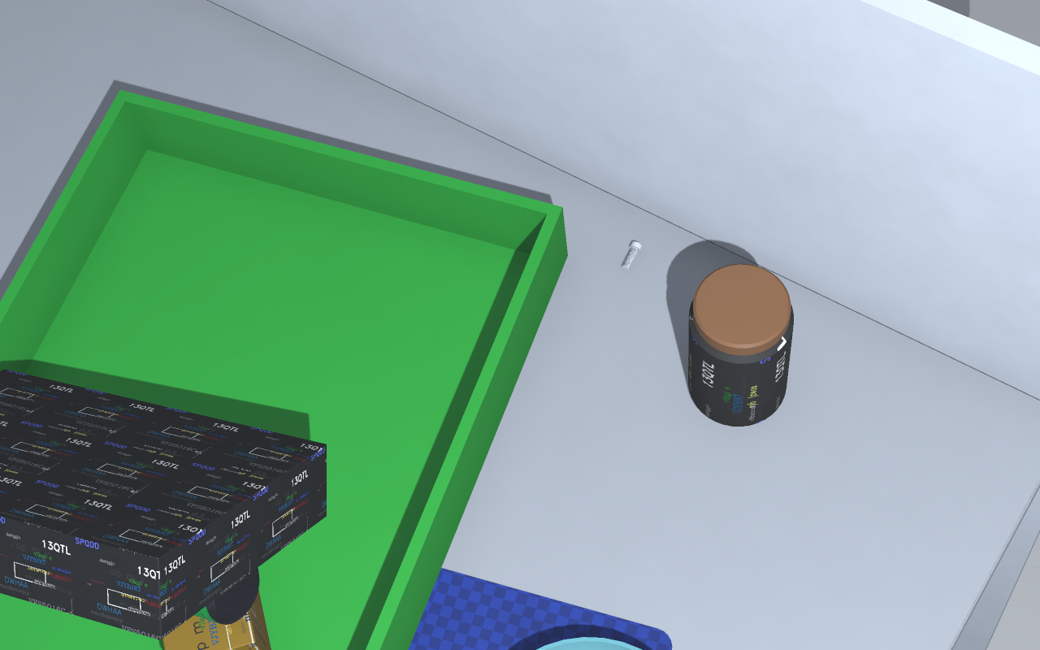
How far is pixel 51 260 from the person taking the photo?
4.819 ft

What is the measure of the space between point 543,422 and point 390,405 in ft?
0.406

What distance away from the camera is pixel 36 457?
1.236 metres

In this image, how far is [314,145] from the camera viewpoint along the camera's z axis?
1.477 metres

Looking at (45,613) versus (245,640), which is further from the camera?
(45,613)

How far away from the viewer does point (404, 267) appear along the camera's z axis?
1.498m

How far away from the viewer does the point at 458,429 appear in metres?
1.341

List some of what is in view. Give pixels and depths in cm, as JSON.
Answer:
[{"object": "box", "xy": [140, 503], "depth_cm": 117.4}, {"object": "jar", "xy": [739, 344], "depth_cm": 129.3}]

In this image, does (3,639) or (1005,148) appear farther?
(3,639)

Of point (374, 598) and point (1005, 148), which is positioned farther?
point (374, 598)

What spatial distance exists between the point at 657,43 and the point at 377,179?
0.293m

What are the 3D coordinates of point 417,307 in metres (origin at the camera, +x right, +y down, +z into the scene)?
(-0.085, -0.014, 1.478)

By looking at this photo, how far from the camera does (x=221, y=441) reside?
50.08 inches

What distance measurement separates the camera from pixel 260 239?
1.523 meters

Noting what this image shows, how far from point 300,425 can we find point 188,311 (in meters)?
0.149

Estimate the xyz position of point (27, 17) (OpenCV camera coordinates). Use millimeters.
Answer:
(-459, -287, 1668)

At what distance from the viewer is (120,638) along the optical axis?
4.455ft

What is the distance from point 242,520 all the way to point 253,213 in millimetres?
420
